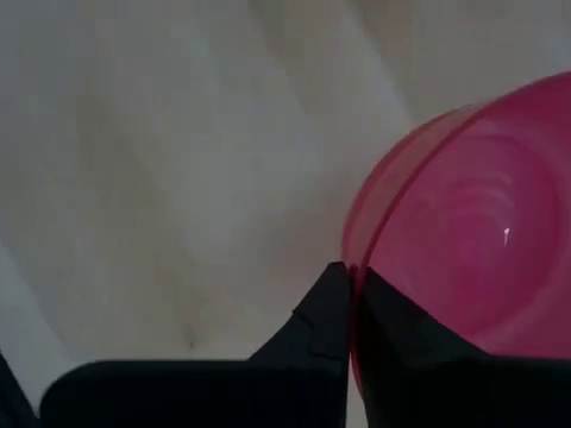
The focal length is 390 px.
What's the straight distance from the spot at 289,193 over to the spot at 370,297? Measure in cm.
11.3

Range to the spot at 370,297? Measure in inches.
3.2

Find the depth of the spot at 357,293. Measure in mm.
87

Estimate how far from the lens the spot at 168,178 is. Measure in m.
0.197

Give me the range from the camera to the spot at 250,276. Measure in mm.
196

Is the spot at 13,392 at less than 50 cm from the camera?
yes

